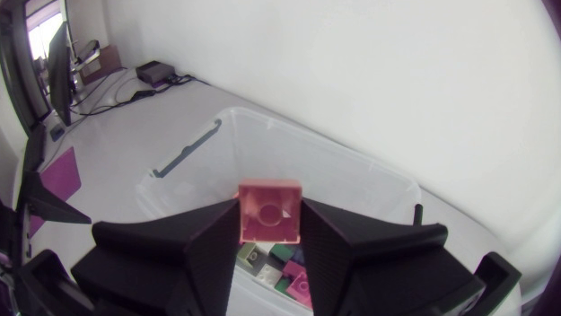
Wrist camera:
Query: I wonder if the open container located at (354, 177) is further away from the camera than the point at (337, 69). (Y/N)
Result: N
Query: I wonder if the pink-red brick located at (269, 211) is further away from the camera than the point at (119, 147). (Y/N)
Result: N
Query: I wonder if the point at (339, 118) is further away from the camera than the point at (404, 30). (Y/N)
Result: Y
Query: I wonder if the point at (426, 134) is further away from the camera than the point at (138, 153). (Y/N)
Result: N
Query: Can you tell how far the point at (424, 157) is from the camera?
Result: 396 mm
